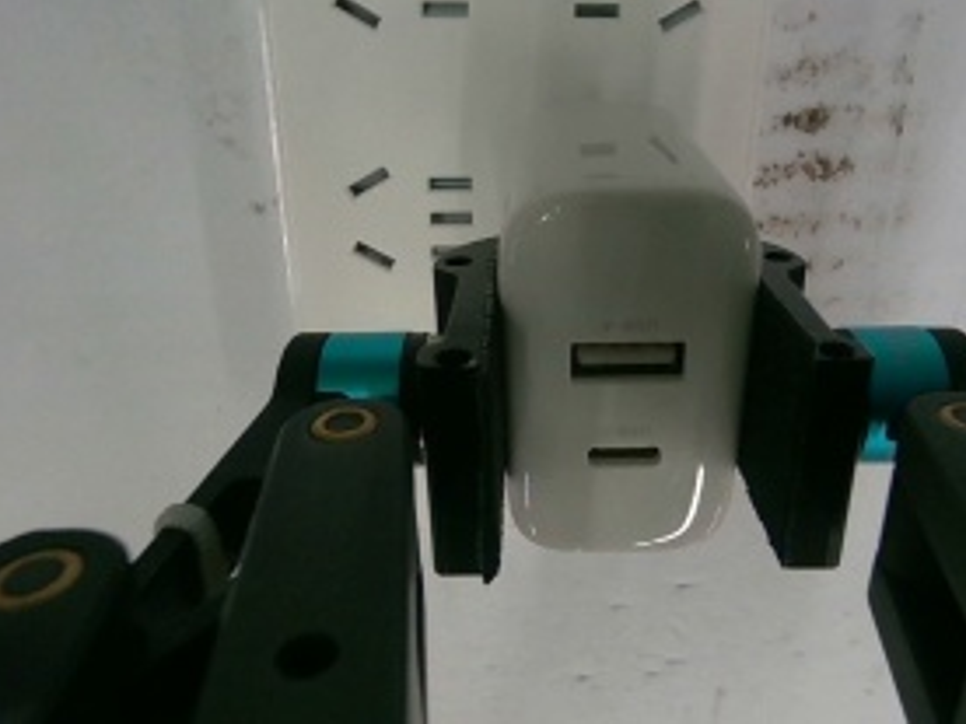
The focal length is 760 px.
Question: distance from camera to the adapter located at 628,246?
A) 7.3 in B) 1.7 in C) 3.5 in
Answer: C

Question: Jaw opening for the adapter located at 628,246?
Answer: 1.2 in

